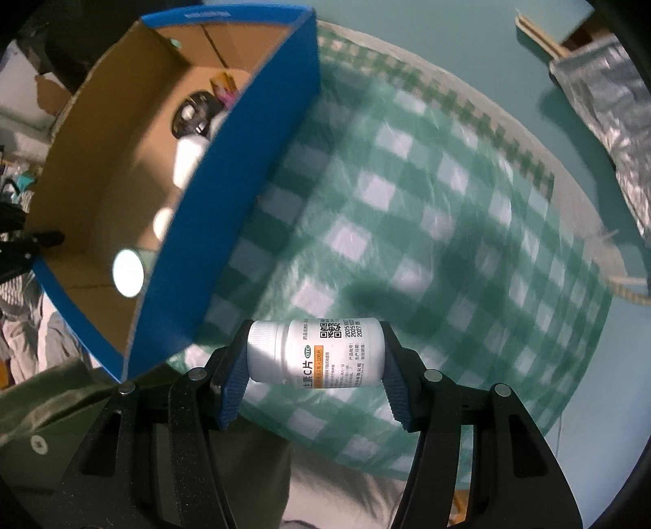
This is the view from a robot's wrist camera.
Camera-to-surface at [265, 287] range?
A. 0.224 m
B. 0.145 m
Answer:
A
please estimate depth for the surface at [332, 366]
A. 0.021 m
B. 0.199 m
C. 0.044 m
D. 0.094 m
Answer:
D
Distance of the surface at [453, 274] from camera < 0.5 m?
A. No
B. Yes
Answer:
B
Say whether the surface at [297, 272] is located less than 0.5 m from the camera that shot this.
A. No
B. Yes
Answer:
B
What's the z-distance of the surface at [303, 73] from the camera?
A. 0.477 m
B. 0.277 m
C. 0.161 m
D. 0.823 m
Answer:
C
